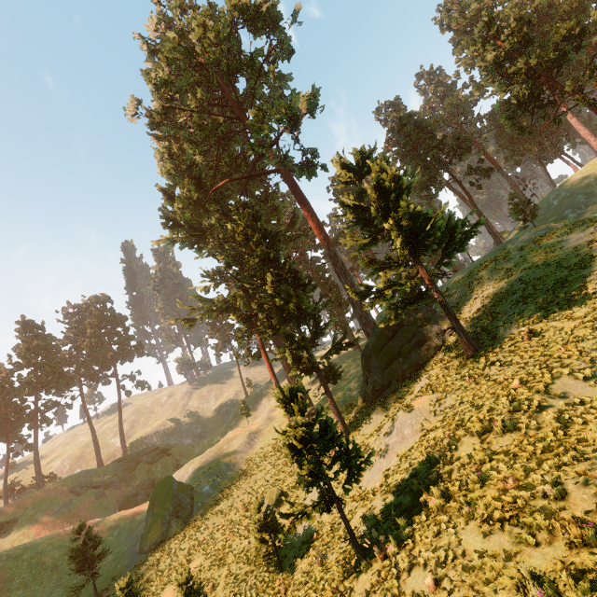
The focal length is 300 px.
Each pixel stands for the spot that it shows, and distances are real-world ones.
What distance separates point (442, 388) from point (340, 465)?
859 cm

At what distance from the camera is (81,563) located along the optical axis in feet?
82.5

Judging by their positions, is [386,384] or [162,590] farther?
[386,384]

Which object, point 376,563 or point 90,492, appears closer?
point 376,563

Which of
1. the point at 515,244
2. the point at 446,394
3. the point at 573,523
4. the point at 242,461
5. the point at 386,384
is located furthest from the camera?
the point at 242,461

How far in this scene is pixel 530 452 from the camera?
8664mm

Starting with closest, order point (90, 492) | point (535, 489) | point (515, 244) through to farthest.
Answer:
1. point (535, 489)
2. point (515, 244)
3. point (90, 492)

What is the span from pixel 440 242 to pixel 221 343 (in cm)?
5419

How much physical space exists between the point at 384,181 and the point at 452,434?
1461cm

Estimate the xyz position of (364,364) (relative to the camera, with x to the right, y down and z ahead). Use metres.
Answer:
(6.26, 6.26, 28.42)

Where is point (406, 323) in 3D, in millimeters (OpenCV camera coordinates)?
(9525, 2185, 26391)

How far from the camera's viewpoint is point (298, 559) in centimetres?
1548

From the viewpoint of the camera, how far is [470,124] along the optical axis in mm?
65188

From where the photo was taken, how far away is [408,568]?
779cm

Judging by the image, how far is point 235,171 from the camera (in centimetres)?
4172

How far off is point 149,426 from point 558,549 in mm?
80323

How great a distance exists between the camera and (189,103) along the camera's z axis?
107 feet

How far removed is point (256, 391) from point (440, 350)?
170ft

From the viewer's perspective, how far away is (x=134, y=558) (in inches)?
1074

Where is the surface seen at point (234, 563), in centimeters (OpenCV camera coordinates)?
(-373, 1550, 1744)

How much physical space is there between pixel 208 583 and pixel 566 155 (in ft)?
273

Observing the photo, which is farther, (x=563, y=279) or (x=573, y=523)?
(x=563, y=279)

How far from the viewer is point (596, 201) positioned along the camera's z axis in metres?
35.3
